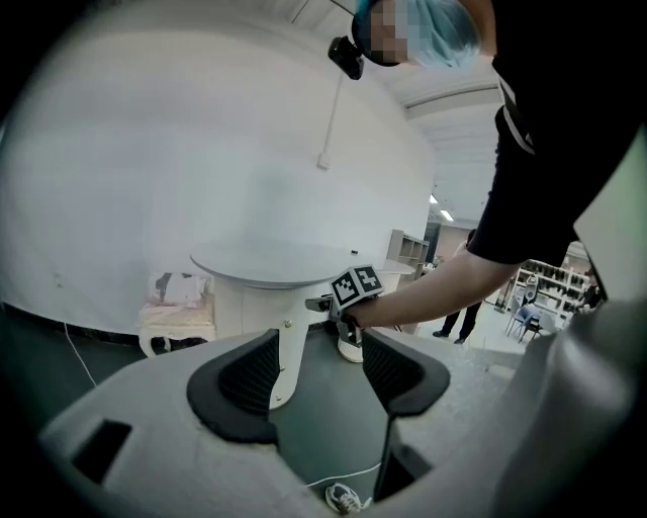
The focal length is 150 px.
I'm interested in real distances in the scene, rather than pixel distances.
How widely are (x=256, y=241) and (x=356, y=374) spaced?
3.303ft

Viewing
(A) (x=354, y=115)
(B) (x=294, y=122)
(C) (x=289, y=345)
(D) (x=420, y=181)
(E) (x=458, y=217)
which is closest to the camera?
(C) (x=289, y=345)

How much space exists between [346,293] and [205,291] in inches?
28.77

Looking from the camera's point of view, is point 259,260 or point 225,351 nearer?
point 225,351

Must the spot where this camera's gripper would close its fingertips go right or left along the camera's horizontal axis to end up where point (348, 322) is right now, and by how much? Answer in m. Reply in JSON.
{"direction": "right", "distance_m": 0.042}

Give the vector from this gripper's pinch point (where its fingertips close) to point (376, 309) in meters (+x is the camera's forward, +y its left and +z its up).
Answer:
(0.156, -0.090, -0.044)

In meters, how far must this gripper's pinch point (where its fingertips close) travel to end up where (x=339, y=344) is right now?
1.08

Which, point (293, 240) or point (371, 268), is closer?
point (371, 268)

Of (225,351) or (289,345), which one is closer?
(225,351)

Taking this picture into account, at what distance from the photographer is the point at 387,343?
8.7 centimetres

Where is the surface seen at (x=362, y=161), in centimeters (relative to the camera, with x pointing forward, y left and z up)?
(111.6, -31.8, 78.8)

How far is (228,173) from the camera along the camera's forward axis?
667 mm

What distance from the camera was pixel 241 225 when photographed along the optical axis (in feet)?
2.54

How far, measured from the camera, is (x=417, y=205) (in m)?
1.78

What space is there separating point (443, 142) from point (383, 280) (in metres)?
2.55

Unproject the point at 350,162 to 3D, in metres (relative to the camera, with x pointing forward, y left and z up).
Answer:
(1.057, -0.204, 0.729)

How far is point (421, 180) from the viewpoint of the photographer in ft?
5.71

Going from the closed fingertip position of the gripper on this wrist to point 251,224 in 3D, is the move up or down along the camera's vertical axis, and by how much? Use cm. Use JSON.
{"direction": "up", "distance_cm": 23.8}

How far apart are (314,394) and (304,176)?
4.154 ft

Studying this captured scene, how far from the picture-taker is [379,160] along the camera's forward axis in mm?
1220

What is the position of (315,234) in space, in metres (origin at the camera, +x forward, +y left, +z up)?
(1.048, 0.054, 0.158)

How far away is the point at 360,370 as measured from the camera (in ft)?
2.79

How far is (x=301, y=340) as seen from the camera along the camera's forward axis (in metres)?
0.54

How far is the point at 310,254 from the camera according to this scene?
26.85 inches

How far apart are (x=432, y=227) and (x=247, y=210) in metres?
2.69

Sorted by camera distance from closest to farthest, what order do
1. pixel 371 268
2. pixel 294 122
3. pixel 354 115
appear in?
pixel 371 268, pixel 294 122, pixel 354 115

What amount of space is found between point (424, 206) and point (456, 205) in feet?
11.16
